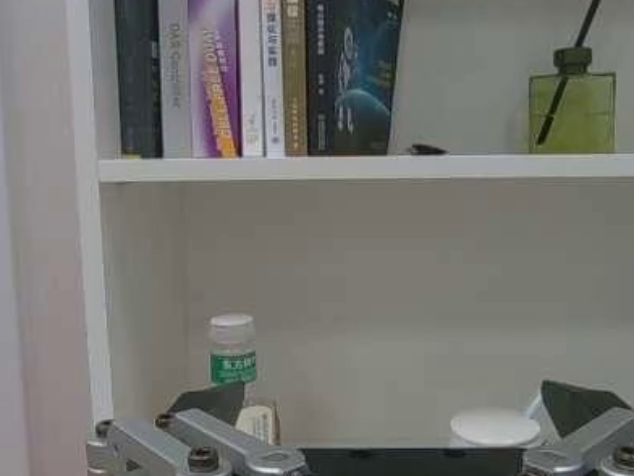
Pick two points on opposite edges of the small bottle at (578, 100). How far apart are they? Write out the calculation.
Actual size: about 8.7 cm
Opposite edges: (529, 100), (613, 100)
Size in pixels = 613 - 529 = 84 px
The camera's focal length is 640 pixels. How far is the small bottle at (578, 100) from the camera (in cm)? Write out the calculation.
Depth = focal length * actual size / size in pixels = 640 * 8.7 / 84 = 66.3 cm
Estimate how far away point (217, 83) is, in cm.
56.5
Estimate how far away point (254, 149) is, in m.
0.572
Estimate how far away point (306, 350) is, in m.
0.784
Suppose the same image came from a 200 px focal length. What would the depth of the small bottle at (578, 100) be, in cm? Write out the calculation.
Depth = focal length * actual size / size in pixels = 200 * 8.7 / 84 = 20.7 cm
